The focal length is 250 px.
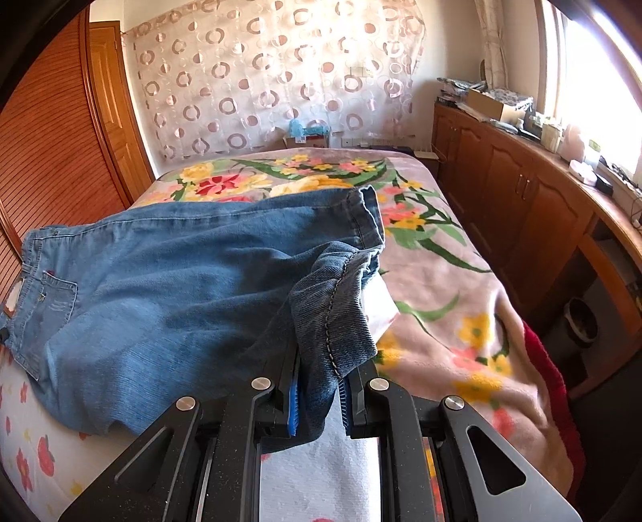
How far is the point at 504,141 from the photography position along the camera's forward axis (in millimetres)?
857

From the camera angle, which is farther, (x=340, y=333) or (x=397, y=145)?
(x=397, y=145)

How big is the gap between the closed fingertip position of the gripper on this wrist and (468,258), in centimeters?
54.9

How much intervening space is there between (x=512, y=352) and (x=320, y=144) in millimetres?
1642

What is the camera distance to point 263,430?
0.215 feet

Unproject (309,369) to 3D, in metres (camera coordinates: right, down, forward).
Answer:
(-0.003, 0.034, 0.089)

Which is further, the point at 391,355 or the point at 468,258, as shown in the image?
the point at 468,258

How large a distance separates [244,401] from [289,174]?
3.508 ft

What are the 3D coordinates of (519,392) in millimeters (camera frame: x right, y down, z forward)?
(341, 197, 302)

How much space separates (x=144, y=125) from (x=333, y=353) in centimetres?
243.0

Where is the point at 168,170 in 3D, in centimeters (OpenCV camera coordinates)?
(-134.1, -94.2, 186.7)

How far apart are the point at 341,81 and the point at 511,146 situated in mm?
1199

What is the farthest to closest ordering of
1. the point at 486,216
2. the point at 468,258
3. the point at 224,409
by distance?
the point at 486,216
the point at 468,258
the point at 224,409

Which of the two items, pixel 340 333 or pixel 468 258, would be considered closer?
pixel 340 333

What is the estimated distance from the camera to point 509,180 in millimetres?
900

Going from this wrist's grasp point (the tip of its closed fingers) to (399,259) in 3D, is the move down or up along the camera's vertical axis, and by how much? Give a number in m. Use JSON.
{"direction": "up", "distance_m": 0.074}

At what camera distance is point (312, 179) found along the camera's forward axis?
976 millimetres

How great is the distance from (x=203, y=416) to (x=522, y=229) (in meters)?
1.269

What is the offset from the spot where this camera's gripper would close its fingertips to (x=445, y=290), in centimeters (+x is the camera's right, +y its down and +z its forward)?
(26.1, -0.8, 35.5)

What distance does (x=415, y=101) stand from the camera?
1419 mm

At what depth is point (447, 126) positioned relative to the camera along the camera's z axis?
133.9 cm

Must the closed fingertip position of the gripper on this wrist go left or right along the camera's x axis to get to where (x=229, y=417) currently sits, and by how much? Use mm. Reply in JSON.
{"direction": "left", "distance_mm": 26}

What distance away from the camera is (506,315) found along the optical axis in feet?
1.371

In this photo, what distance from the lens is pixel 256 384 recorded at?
0.076m

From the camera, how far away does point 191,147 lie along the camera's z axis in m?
1.736

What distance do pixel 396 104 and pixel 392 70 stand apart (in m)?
0.265

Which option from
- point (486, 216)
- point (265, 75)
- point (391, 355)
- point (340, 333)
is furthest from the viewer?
point (265, 75)
